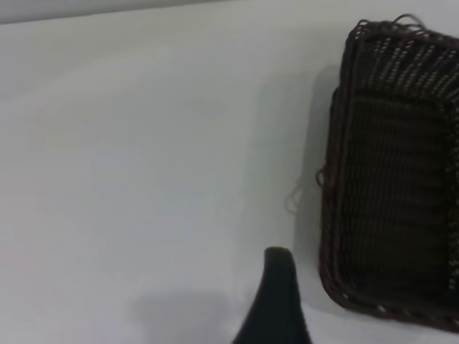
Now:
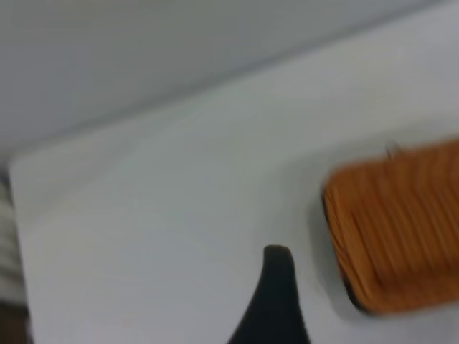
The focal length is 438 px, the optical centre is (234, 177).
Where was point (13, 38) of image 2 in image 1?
out of view
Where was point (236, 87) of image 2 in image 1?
[249, 10]
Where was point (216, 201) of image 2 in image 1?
[190, 153]
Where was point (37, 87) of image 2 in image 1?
out of view
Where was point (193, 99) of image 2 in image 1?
[189, 12]
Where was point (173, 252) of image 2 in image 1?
[117, 206]
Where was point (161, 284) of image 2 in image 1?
[91, 245]
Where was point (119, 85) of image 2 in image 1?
out of view
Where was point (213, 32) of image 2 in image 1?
out of view
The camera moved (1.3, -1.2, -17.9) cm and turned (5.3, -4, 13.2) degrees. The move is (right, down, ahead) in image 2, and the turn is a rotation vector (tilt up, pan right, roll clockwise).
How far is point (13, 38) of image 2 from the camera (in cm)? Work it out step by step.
Same point in image 1: out of view, so can't triangulate
Depth ≈ 58.4 cm
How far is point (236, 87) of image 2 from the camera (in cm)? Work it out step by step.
Same point in image 1: (249, 10)
Lens distortion: small
Corrected for the turn = (249, 10) rotated by (-5.3, 4, -13.2) degrees = (246, 52)
Disparity in y = 52 - 87 = -35 px
Pixels from centre = 52 - 177 = -125 px
Depth = (focal length × move down - pixels from centre × move ahead) / disparity = (438 × (-1.2) - (-125) × (-17.9)) / (-35) = (-525.6 - 2237.5) / (-35) = -2763.1 / (-35) = 78.9 cm
